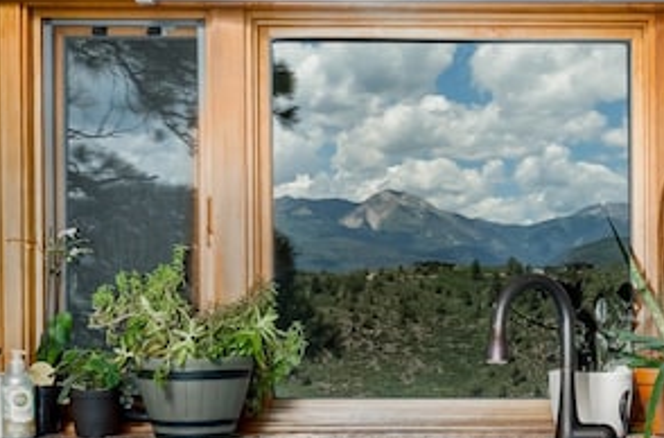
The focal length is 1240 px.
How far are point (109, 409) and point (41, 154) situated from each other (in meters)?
0.59

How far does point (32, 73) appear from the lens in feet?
9.09

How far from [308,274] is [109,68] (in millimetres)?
622

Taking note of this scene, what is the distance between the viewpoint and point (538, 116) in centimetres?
269

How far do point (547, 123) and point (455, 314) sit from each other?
18.3 inches

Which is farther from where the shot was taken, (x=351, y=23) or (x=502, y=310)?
(x=351, y=23)

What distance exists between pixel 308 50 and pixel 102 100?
46 cm

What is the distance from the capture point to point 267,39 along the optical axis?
2744mm

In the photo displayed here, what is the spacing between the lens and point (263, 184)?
8.94 feet

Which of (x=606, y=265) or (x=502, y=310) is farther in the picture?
(x=606, y=265)

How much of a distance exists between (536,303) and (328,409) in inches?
20.0

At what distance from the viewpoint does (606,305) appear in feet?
8.61

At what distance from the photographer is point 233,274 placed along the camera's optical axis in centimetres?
269

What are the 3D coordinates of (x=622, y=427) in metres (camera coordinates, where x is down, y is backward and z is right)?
(0.41, -2.39, 0.57)

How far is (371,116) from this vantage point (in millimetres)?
2722

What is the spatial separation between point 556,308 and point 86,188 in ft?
3.46

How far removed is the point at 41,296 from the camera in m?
2.74

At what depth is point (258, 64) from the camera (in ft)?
8.97

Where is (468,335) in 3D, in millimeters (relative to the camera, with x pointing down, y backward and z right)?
(252, -2673, 296)

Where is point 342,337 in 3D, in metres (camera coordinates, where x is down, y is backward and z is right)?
(0.26, -2.69, 0.02)
